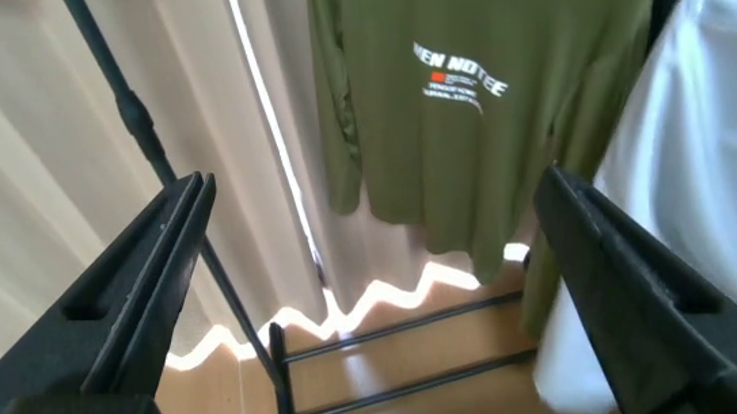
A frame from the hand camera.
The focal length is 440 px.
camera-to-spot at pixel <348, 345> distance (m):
1.19
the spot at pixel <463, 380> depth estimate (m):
1.11
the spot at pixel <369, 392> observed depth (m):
1.12
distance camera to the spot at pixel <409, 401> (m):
1.09
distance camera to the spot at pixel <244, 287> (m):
1.09
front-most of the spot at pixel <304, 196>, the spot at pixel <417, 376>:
spot at pixel <304, 196>
